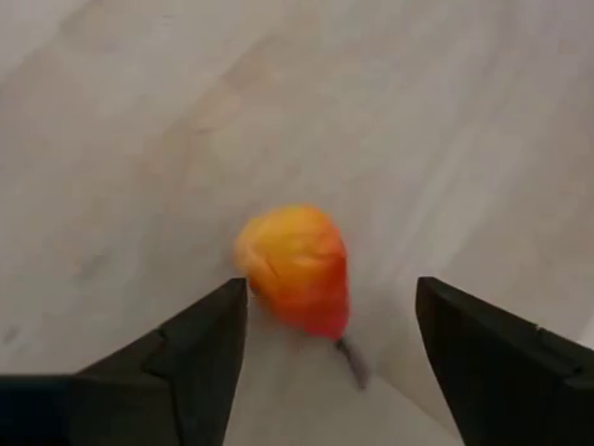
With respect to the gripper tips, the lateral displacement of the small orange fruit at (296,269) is 0.01 m left.
